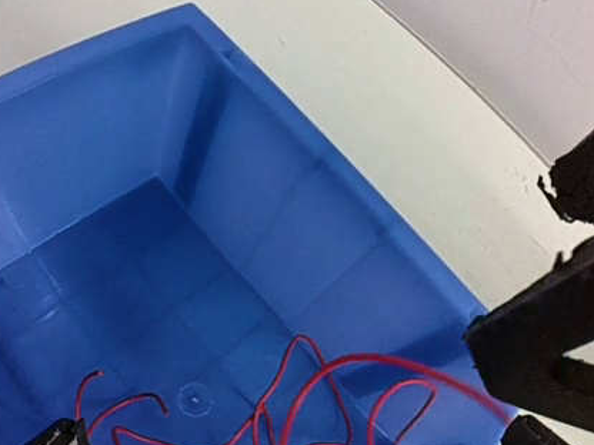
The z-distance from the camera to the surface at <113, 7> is 12.7 in.
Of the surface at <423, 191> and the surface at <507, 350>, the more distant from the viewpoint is the surface at <423, 191>.
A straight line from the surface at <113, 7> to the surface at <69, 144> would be 7.6 in long.
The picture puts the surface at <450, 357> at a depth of 7.0 in.
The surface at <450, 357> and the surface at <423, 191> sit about 7.1 in from each other.
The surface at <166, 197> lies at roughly 10.4 in from the camera.
